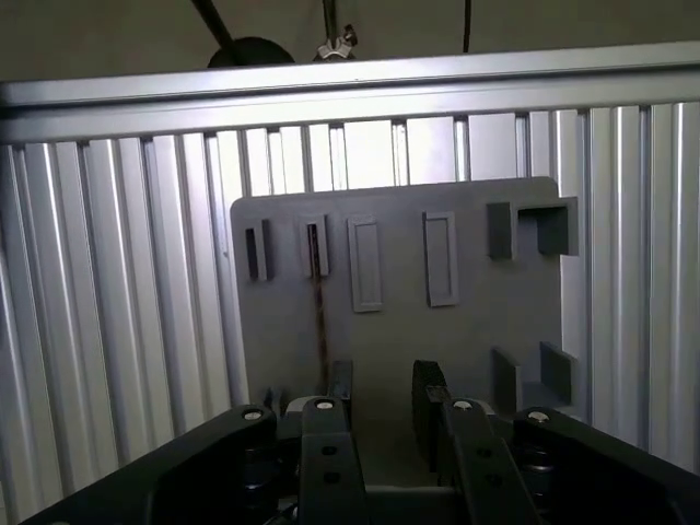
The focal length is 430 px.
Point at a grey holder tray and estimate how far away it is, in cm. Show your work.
Position in the image: (441, 272)
Opposite edges: (244, 346), (560, 324)
Span in pixels = sqrt((560 - 244)**2 + (346 - 324)**2) = 317 px
Physical span ~ 20.5 cm
Depth = focal length * physical span / span in pixels = 430 * 20.5 / 317 = 27.8 cm
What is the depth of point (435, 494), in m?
0.08
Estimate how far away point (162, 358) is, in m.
0.28
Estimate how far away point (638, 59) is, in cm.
26.9
